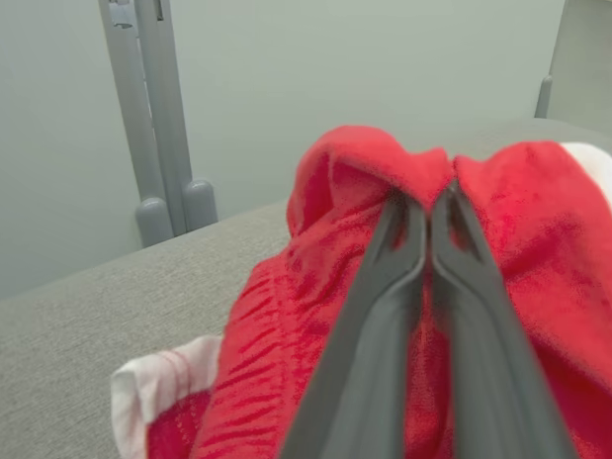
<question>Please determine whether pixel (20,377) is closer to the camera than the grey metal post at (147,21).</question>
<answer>Yep.</answer>
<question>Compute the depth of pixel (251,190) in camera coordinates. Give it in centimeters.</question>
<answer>79.1 centimeters.</answer>
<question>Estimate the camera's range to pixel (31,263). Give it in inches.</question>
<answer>25.9 inches.</answer>
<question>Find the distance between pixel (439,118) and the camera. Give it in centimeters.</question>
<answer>94.4 centimeters.</answer>
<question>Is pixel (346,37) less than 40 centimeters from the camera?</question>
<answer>Nope.</answer>
